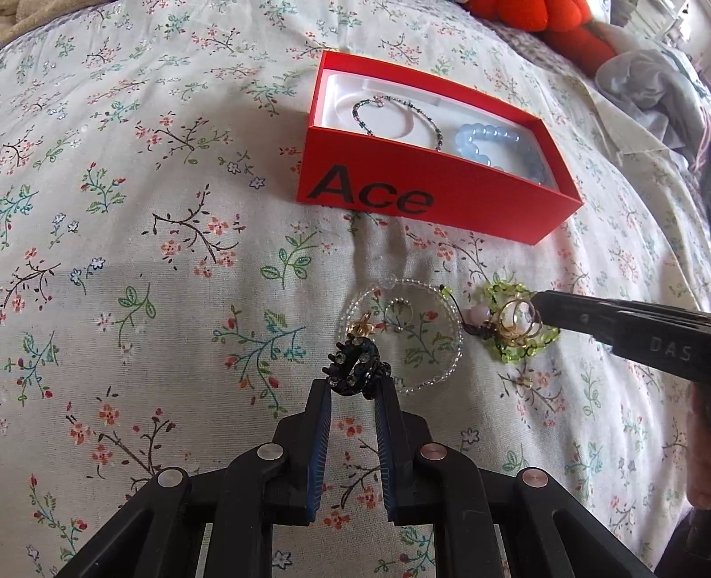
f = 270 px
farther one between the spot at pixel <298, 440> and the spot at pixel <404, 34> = The spot at pixel <404, 34>
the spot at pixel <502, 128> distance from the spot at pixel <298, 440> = 23.9 centimetres
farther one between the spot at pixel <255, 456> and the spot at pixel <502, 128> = The spot at pixel <502, 128>
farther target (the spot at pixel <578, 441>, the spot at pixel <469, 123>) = The spot at pixel <469, 123>
